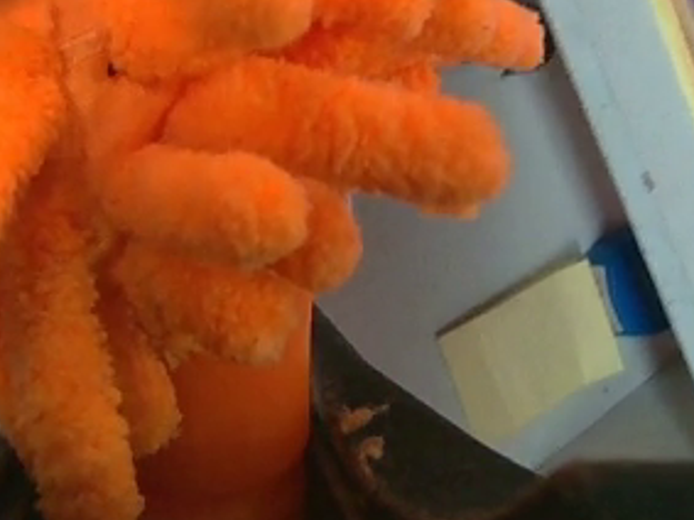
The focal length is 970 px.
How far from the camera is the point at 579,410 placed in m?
0.432

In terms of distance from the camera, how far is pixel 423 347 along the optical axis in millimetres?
390

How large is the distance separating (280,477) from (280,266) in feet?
0.088

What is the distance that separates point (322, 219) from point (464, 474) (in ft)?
0.077

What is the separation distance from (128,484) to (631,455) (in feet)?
1.169

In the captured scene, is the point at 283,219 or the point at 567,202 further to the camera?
the point at 567,202

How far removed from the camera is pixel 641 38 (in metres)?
0.278

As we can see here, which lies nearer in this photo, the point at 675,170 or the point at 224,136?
the point at 224,136

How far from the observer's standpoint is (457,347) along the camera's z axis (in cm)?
39.7

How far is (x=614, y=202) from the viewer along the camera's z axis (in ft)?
1.463

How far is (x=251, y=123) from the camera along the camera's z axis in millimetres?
73

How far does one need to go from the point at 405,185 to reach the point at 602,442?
365mm

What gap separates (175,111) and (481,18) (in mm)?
31

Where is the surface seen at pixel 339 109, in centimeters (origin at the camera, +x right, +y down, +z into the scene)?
(-0.1, -1.2, 7.4)

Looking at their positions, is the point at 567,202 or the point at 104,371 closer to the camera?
the point at 104,371

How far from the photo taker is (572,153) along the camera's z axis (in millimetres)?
433

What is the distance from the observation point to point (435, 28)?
0.084 meters

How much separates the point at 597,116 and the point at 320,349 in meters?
0.182

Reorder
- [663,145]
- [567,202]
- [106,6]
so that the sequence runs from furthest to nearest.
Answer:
1. [567,202]
2. [663,145]
3. [106,6]

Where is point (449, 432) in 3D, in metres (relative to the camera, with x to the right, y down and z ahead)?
(0.009, 0.016, 0.095)

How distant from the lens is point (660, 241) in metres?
0.286

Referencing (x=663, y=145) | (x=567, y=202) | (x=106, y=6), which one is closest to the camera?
(x=106, y=6)

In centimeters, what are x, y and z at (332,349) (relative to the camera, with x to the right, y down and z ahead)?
(-0.2, 1.0, 11.7)
